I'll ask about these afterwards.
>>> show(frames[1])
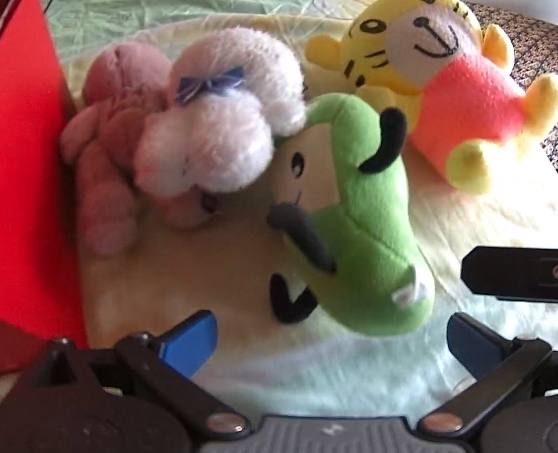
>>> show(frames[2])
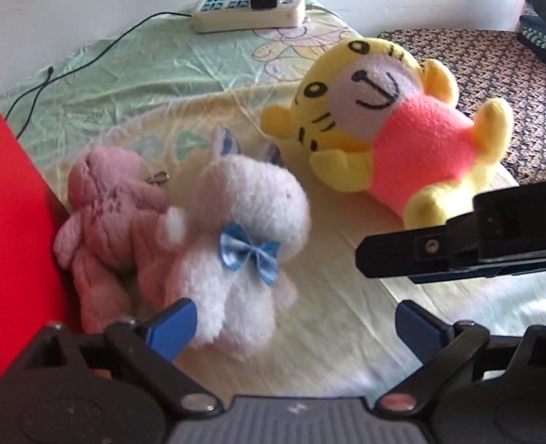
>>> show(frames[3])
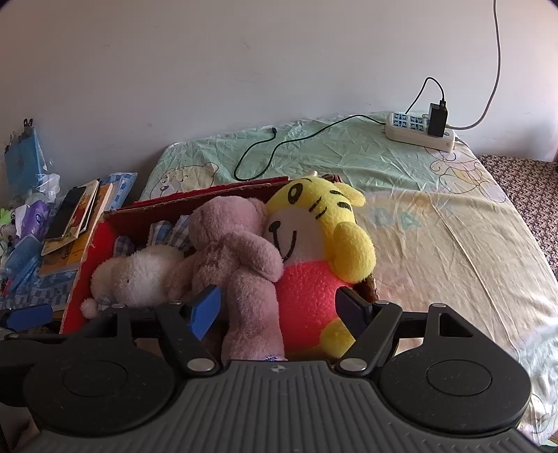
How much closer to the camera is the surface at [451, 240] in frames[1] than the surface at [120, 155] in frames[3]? 40.6 cm.
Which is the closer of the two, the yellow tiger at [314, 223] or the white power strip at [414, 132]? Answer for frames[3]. The yellow tiger.
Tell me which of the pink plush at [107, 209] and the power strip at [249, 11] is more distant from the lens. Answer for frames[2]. The power strip.
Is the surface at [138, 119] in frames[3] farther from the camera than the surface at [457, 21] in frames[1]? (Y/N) Y.
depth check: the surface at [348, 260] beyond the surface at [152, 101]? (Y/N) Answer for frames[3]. N.
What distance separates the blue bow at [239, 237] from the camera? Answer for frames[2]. 18.5 cm.
